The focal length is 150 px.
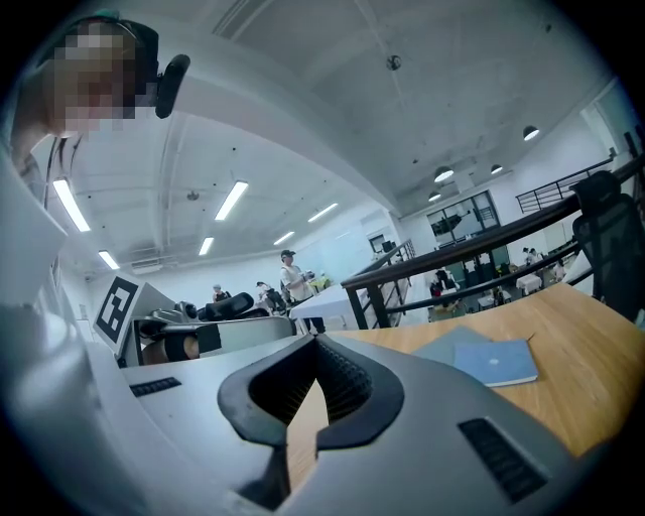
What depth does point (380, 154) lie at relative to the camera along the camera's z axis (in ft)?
10.076

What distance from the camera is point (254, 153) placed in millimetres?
2451

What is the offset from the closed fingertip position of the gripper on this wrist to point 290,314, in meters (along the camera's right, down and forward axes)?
(-0.398, 0.697, 1.827)

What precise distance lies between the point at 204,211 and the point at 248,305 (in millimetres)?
3745

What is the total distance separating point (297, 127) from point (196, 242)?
5.399m

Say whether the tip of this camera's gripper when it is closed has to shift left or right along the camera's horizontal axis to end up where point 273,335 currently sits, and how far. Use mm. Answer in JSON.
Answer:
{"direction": "left", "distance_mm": 32}

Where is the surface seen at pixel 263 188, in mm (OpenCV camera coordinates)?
(-1467, -1771, 3545)

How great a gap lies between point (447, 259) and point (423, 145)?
4.116 meters

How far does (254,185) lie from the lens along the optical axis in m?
3.316

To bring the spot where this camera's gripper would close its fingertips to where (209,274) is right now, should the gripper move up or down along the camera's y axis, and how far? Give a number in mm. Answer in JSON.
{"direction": "down", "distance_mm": 507}

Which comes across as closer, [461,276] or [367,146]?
[367,146]

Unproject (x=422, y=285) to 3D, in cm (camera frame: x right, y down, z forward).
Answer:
(198.6, 53.3, 263.8)

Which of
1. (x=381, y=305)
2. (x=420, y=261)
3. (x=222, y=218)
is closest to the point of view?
(x=420, y=261)

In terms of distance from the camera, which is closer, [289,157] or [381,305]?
[381,305]

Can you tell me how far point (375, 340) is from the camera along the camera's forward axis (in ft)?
1.967

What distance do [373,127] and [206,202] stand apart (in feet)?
13.166

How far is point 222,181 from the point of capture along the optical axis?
9.034 ft

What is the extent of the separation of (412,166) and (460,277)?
4.496 m

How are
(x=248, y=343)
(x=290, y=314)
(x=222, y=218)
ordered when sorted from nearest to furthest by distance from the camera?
(x=248, y=343) → (x=290, y=314) → (x=222, y=218)

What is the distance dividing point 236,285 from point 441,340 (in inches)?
228.02

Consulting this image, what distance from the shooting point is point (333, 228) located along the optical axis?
210.25 inches

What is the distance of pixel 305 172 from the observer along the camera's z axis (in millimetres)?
3550

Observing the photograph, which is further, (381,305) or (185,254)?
(185,254)

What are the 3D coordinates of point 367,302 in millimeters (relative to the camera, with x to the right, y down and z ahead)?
(333, 321, 1051)

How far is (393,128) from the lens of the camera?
7.673ft

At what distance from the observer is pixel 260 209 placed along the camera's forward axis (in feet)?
14.127

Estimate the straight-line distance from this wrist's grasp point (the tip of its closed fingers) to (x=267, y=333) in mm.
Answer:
38
